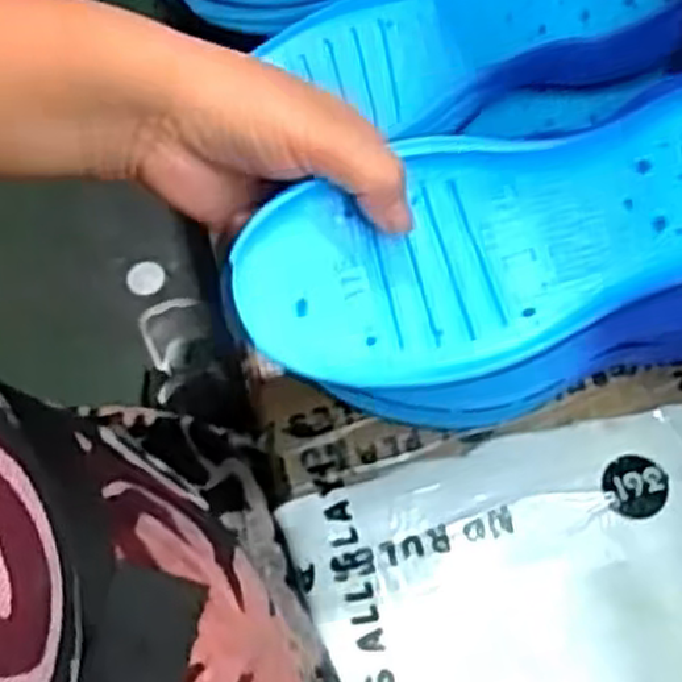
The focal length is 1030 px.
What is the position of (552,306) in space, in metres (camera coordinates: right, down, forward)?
(0.086, -0.014, 0.414)

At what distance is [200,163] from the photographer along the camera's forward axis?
39.6cm

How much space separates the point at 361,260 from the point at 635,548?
21.5 cm

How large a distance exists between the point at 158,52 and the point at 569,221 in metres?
0.174

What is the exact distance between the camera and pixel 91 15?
38.2 centimetres

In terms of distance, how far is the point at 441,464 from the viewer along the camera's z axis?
52.4 cm

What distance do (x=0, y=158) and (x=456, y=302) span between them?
0.184 meters

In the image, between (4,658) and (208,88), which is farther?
(208,88)

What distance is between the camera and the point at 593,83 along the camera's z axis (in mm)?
489

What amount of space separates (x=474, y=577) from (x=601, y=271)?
17.2 centimetres

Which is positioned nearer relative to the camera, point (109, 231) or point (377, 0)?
point (377, 0)

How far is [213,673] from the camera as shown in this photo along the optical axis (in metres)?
0.342

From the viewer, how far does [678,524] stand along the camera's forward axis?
0.508 meters

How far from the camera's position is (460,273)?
413 mm

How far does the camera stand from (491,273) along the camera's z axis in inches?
16.32

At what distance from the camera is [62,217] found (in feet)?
4.299

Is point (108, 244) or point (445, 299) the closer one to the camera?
point (445, 299)

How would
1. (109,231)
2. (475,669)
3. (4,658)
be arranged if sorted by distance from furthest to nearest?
1. (109,231)
2. (475,669)
3. (4,658)

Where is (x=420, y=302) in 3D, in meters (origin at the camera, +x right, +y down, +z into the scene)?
(0.032, -0.016, 0.409)

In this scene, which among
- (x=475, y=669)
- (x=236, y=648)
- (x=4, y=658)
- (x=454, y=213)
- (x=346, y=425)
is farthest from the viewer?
(x=346, y=425)

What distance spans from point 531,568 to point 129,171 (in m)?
0.267

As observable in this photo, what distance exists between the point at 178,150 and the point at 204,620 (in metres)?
0.171

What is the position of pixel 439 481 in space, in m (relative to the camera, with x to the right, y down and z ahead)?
(0.049, 0.069, 0.520)
